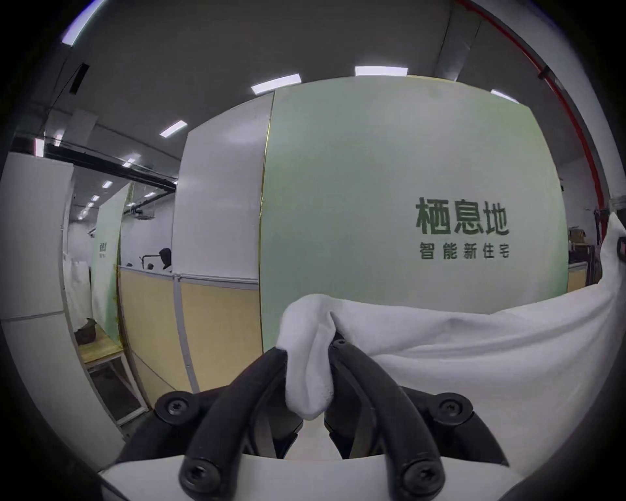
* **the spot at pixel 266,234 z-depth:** 0.510 m.
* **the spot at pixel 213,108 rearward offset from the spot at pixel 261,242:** 2.900 m.
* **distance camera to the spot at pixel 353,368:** 0.070 m.
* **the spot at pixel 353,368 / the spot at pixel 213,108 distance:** 5.676 m.
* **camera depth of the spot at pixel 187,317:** 0.596 m.
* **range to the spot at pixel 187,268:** 0.611 m.
